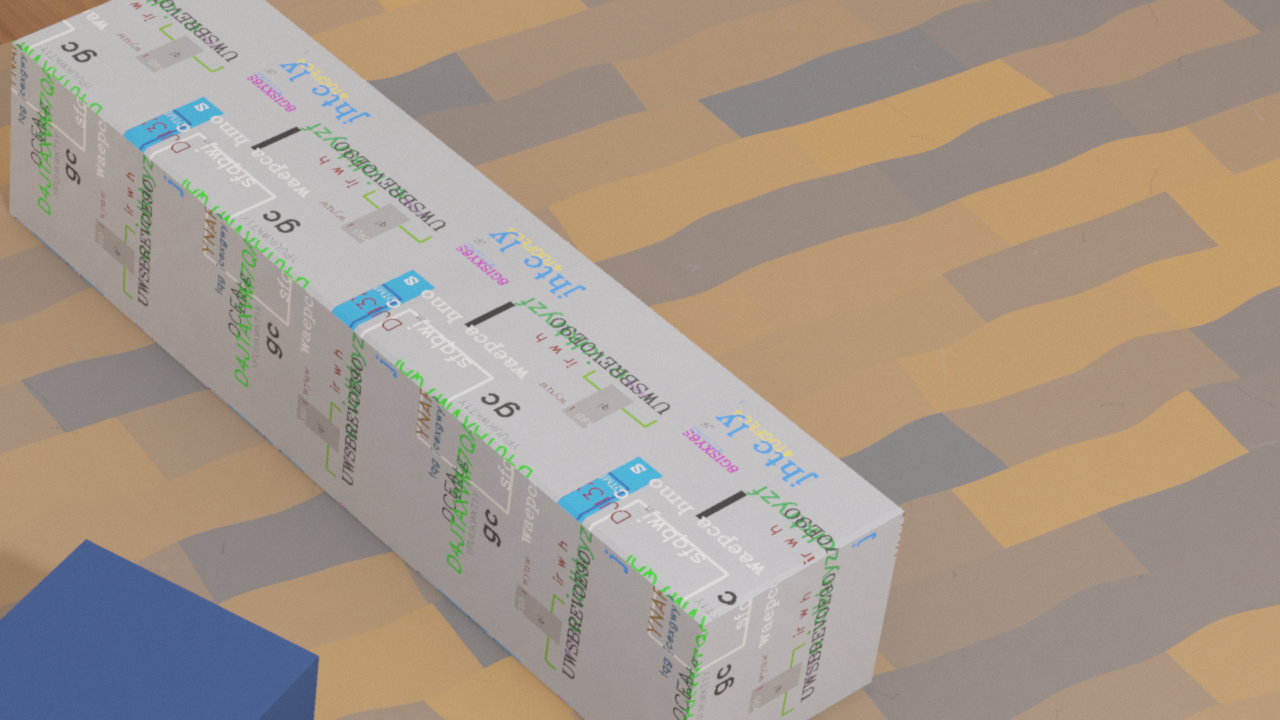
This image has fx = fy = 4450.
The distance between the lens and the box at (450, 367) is 72.4 centimeters.
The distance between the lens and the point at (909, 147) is 84.8 centimeters.
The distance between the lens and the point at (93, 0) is 181.1 centimeters.
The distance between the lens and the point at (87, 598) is 67.2 centimeters.
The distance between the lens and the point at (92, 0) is 181.1 centimeters.
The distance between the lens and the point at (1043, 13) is 88.5 centimeters.
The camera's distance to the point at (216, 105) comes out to 77.0 centimeters.
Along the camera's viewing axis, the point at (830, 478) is 71.4 centimeters out.
